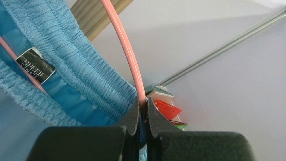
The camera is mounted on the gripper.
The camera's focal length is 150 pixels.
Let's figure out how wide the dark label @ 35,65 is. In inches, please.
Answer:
A grasp on the dark label @ 35,65 requires a jaw opening of about 0.7in.
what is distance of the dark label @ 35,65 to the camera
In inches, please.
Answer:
By my estimate, the dark label @ 35,65 is 5.3in from the camera.
